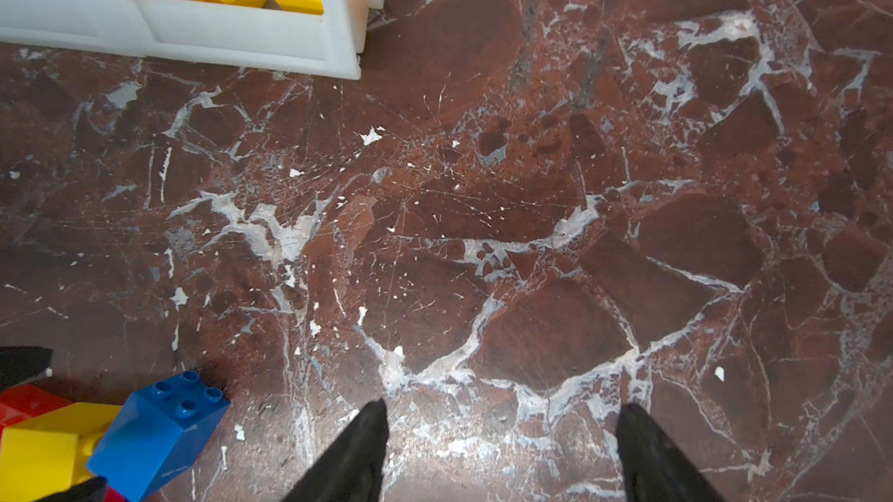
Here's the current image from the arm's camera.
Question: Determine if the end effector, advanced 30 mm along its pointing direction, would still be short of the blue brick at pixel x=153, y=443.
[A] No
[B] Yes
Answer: B

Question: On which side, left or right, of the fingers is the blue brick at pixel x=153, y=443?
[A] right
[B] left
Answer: B

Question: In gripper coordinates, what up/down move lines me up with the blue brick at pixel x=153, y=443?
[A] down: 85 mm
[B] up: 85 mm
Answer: A

